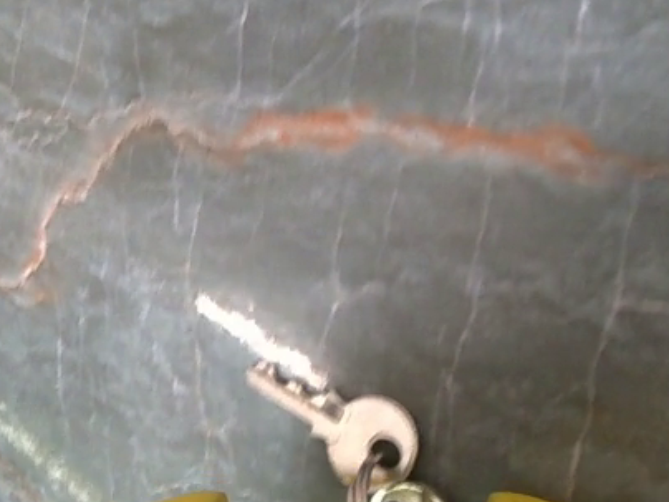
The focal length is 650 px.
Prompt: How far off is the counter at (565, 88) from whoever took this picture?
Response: It's 8.4 cm away.

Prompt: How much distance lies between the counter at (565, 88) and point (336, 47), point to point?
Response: My estimate is 3.4 cm.

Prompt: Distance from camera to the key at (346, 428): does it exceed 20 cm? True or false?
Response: False.

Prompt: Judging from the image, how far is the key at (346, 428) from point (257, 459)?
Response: It comes to 1.8 cm.

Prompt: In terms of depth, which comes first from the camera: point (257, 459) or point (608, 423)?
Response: Point (608, 423) is closer.

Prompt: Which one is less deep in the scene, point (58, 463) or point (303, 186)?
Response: Point (303, 186) is nearer.

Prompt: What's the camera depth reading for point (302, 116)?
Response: 10.0 cm.

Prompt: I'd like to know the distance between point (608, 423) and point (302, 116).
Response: ~6.2 cm

